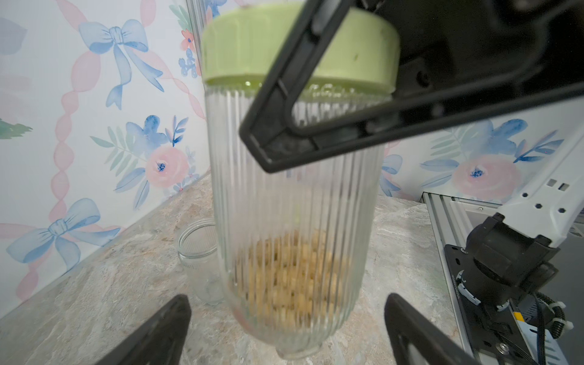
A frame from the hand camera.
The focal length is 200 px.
### From the camera's point of view, which is nearer: the spot at pixel (x=399, y=344) or the spot at pixel (x=60, y=137)? Tell me briefly.
The spot at pixel (x=399, y=344), it seems.

### Which is further off, the spot at pixel (x=464, y=338) or the spot at pixel (x=178, y=309)? Answer in a sentence.
The spot at pixel (x=464, y=338) lies farther out.

### From this vantage point, how far off is the spot at pixel (x=473, y=277)? Answer in a sentence.
The camera is 347 mm from the spot at pixel (x=473, y=277).

### How much distance separates the camera from the spot at pixel (x=67, y=254)? Tell me briefly.
Close to 438 mm.

### How far is the spot at pixel (x=67, y=254) located from the spot at pixel (x=399, y=344)? Tell me briefly.
Somewhere around 635 mm.

